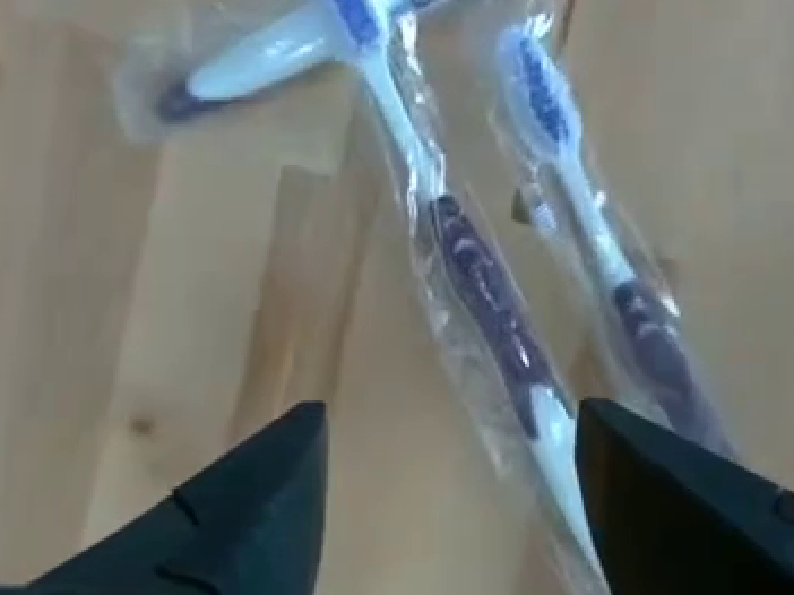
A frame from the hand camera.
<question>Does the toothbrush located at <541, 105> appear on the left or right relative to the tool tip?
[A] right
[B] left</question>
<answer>[A]</answer>
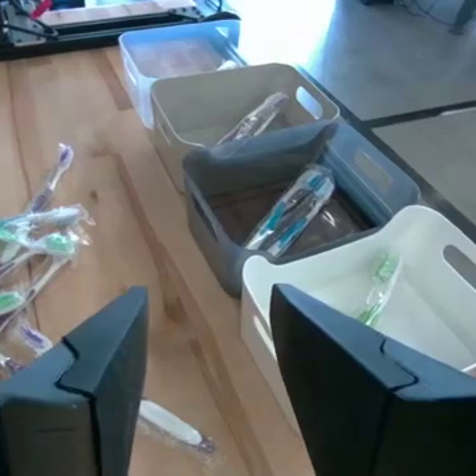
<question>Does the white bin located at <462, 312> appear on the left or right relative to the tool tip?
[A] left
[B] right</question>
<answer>[B]</answer>
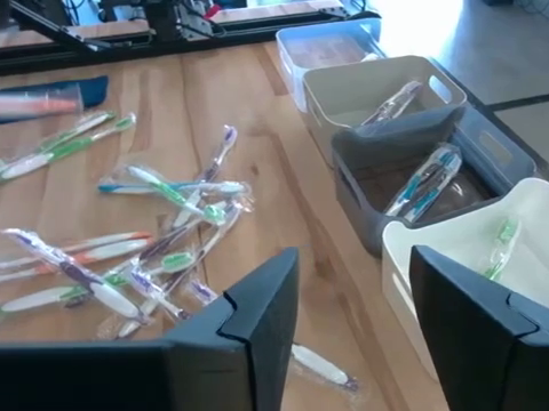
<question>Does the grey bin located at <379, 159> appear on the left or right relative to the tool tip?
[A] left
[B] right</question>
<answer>[B]</answer>
